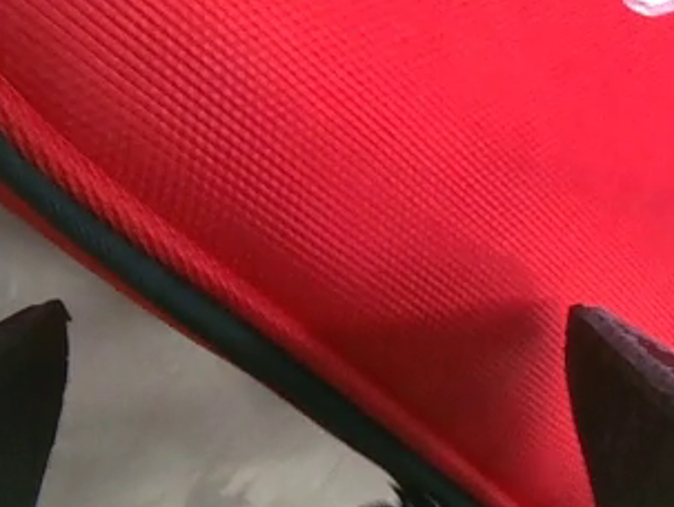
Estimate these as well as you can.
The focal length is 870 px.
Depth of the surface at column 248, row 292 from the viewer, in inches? 4.8
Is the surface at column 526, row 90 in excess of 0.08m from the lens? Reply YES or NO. YES.
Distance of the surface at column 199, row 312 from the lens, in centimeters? 11.9
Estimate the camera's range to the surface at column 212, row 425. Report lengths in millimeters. 247
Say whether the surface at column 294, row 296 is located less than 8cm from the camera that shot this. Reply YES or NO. NO.
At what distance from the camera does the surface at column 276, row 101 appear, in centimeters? 11.5
